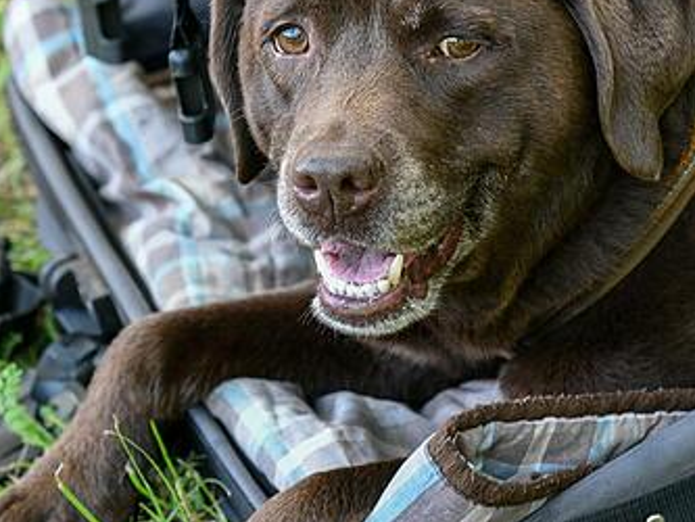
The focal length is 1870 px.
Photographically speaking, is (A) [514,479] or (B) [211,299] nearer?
(A) [514,479]

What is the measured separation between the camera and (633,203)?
2828mm

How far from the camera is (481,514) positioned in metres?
2.53

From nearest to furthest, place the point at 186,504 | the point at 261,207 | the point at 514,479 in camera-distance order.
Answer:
the point at 514,479
the point at 186,504
the point at 261,207

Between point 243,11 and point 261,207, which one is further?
point 261,207

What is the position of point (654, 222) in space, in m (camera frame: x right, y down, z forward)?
(0.47, -0.06, 2.82)

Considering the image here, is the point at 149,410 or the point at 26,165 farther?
the point at 26,165

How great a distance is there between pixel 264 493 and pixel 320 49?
714mm

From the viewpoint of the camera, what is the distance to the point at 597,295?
288 centimetres

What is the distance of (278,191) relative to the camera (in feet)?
8.81

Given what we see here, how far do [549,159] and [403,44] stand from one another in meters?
0.28

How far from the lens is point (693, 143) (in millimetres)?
2791

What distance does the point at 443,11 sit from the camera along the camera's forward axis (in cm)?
261

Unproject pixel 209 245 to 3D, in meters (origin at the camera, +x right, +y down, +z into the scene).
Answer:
(-0.26, -0.03, 3.59)

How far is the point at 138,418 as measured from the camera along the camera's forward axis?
3.08m

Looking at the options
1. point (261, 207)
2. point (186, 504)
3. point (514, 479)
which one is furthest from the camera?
point (261, 207)

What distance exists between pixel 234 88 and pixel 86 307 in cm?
69

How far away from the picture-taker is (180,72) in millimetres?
3157

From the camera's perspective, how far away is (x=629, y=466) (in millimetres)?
2545

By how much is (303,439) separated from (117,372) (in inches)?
13.7

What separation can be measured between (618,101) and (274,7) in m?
0.52

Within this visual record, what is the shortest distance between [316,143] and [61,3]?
64.1 inches

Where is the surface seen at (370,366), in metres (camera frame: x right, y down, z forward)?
(0.04, 0.18, 3.25)
